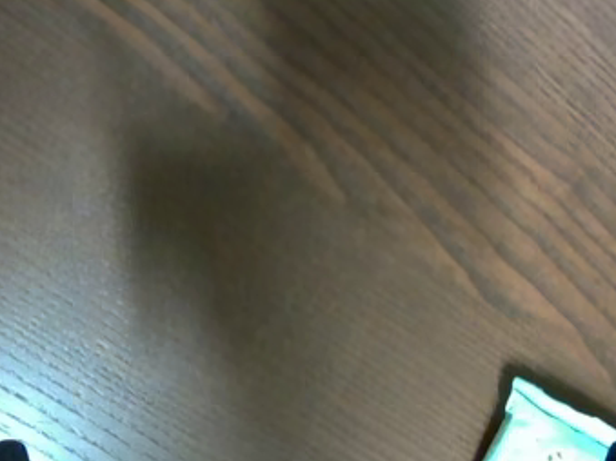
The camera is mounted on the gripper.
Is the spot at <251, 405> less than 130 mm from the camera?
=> nope
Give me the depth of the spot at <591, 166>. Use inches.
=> Its depth is about 11.2 in.
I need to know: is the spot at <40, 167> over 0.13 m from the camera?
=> yep
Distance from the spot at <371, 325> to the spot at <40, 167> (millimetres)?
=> That's roughly 143 mm.
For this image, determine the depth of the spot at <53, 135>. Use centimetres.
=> I'd estimate 21.9 cm.
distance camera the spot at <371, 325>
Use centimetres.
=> That's 24.9 cm.
